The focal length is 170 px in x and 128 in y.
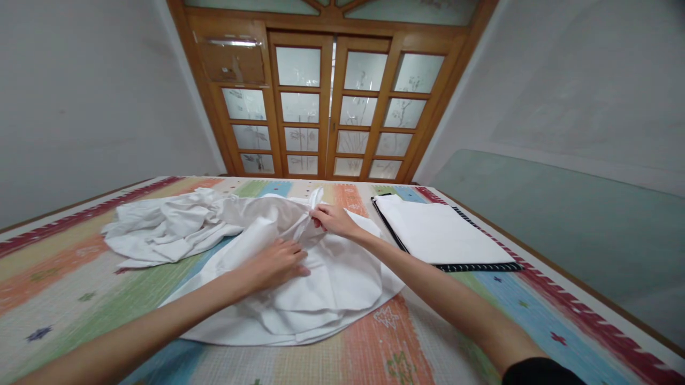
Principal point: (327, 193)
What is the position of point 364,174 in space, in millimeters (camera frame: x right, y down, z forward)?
(525, -359, 2376)

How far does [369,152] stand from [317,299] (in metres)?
2.14

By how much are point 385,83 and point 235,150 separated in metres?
1.94

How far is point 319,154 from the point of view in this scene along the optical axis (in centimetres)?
220.7

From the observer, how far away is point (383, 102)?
5.759 ft

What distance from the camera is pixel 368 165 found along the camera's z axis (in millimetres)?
2270

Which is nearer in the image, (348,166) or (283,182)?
(283,182)

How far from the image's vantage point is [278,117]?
185.3cm

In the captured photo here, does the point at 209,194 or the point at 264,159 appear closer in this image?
the point at 209,194

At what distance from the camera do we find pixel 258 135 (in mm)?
1967

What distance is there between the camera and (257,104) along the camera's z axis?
68.93 inches

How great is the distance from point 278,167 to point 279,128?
0.65 metres

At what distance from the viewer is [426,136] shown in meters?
2.00

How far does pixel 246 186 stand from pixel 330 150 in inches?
62.10

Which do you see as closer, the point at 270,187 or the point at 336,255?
the point at 336,255

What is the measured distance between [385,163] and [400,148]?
28.9 cm

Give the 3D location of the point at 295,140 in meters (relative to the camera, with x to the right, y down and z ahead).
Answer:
(-0.389, -0.862, 2.018)

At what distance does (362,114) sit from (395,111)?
355 millimetres

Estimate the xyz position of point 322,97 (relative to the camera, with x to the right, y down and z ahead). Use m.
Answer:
(-0.057, -1.342, 1.742)

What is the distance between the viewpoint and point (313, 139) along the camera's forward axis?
6.762 feet

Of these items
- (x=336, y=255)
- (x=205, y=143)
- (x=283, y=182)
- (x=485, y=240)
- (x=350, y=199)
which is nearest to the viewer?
(x=336, y=255)

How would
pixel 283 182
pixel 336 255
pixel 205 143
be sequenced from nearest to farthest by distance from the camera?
pixel 336 255
pixel 283 182
pixel 205 143

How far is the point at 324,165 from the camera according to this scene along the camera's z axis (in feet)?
7.58
